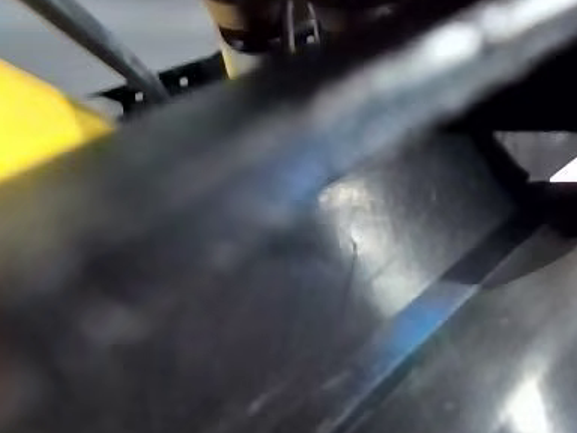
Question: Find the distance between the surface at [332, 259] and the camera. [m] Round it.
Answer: 0.09 meters

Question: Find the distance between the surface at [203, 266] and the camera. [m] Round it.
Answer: 0.07 meters

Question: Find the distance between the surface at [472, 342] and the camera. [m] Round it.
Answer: 0.11 meters

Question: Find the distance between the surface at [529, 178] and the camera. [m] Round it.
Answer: 0.11 meters

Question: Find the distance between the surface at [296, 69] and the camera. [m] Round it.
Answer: 0.07 meters

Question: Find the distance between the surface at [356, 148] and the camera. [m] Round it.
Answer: 0.07 meters

